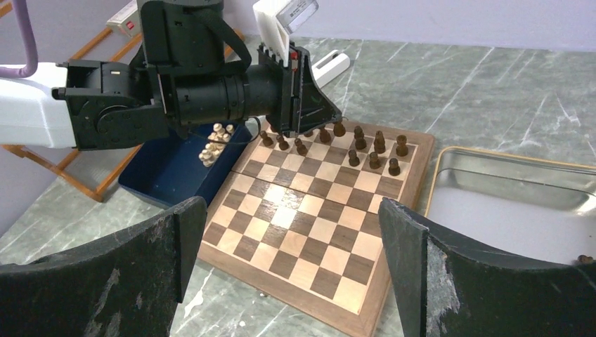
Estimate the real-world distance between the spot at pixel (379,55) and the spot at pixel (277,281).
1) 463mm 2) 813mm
1)
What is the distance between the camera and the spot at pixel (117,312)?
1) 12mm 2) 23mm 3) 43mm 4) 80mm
4)
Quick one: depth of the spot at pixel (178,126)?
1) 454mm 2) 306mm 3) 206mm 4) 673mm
2)
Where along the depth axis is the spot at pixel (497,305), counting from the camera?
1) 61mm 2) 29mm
1)
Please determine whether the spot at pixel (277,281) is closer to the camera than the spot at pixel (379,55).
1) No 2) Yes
2)
